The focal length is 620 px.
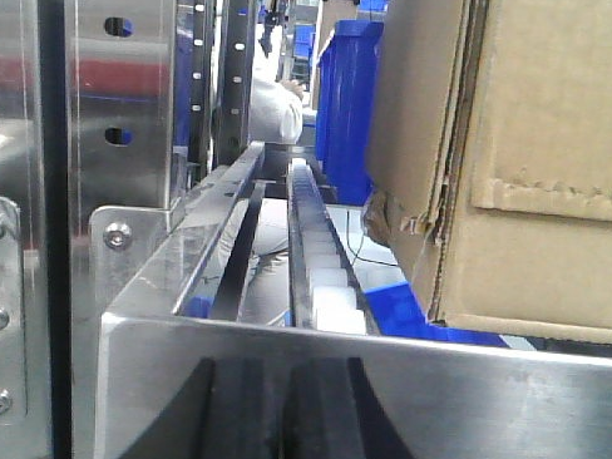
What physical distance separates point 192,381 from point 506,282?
191mm

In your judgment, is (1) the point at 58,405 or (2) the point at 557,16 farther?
(1) the point at 58,405

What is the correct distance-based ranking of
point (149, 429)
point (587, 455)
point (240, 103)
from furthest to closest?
1. point (240, 103)
2. point (587, 455)
3. point (149, 429)

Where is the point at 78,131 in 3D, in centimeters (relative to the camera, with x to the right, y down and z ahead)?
(-10.2, -4.4, 27.2)

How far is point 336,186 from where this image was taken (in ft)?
2.159

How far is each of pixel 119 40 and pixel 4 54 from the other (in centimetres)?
4.8

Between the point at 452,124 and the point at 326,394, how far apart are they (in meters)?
0.181

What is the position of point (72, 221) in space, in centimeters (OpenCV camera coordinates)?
(-11.1, -0.4, 28.9)

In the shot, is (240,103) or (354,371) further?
(240,103)

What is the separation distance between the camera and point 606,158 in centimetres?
24.5

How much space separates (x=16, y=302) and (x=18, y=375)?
0.041m

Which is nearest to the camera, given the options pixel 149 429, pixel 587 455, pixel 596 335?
pixel 149 429

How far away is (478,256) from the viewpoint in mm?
256

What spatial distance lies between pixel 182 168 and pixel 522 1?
0.557 ft

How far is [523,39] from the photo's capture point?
0.763 feet

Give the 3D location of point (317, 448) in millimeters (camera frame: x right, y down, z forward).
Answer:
(1, 28, 79)

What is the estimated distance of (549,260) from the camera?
0.256 metres

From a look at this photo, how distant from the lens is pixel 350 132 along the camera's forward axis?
67.1 centimetres

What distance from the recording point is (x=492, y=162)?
24.4cm

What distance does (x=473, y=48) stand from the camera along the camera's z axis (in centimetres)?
24.3

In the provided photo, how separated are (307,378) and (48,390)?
264 millimetres

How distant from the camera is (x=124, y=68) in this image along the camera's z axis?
270mm
